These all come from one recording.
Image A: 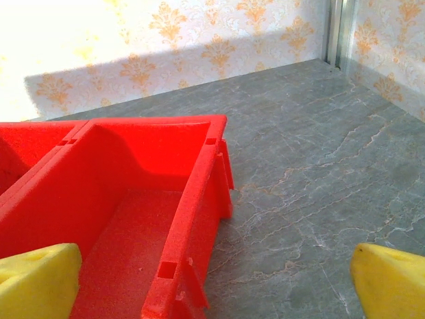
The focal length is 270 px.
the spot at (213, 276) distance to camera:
186 mm
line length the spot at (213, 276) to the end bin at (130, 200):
112 mm
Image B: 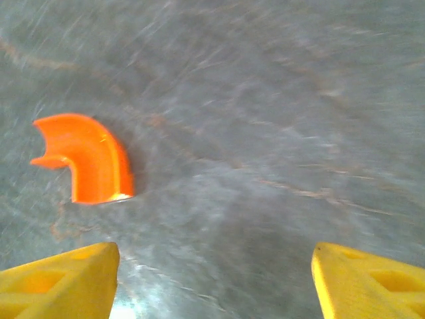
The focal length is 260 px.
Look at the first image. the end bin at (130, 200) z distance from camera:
254 mm
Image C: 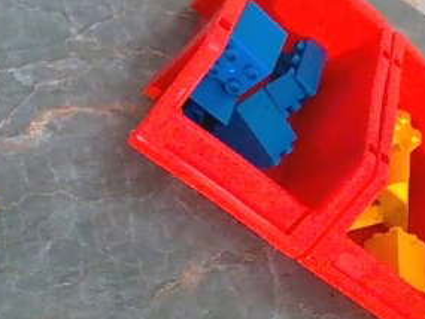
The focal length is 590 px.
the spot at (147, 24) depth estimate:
377 mm
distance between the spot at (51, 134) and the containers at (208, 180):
84 mm
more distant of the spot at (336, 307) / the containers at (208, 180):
the spot at (336, 307)
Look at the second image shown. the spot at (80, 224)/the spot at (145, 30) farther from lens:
the spot at (145, 30)
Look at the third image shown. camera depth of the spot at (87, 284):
284 mm
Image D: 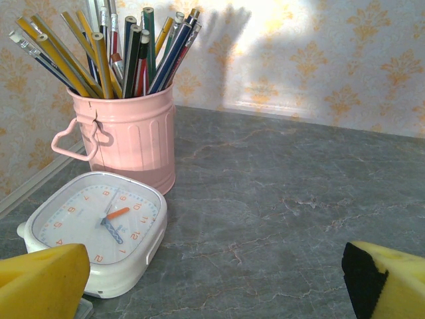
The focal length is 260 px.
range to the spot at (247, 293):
198 mm
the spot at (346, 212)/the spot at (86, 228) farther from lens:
the spot at (346, 212)
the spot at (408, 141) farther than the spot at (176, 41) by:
219 mm
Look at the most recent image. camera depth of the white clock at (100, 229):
199 mm
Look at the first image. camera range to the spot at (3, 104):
448 mm
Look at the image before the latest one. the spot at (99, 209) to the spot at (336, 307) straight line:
173 mm
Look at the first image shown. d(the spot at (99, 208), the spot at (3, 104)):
364 mm
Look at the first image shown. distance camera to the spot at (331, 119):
308 mm
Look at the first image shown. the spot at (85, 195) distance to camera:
212 mm
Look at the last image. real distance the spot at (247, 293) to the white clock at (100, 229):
122 mm
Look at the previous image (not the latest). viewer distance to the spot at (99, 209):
304 mm
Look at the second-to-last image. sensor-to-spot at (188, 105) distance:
334 mm
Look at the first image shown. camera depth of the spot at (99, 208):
228 mm
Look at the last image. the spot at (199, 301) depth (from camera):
191 mm
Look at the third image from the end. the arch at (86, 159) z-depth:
175 mm
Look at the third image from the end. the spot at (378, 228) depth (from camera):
145 mm
